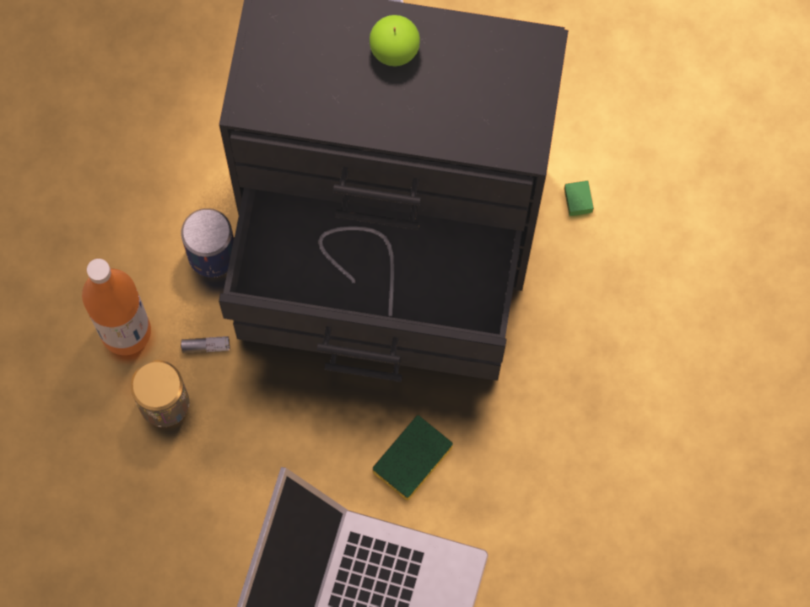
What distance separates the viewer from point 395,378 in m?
3.005

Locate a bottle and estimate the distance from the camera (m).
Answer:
(116,308), 2.880 m

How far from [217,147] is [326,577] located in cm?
68.0

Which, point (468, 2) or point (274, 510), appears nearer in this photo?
point (274, 510)

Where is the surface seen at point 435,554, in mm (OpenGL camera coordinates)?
(44, -359, -2979)

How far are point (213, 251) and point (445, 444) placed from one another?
436mm

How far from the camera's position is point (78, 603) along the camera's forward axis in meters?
2.968

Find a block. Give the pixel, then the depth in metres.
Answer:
(579, 198), 3.126 metres

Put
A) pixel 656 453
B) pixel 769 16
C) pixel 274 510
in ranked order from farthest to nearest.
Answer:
pixel 769 16, pixel 656 453, pixel 274 510

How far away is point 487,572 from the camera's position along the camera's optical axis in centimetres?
298.4

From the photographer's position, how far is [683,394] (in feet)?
10.042

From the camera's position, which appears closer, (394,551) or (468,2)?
(394,551)

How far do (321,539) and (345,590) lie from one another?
0.086m

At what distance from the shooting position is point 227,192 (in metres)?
3.146

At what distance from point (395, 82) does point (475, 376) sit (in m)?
0.562

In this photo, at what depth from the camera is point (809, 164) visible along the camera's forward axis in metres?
3.165

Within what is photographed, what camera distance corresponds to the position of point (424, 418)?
3048mm

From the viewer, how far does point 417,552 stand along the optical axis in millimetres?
2978

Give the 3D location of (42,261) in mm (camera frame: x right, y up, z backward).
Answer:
(-542, 62, -3113)
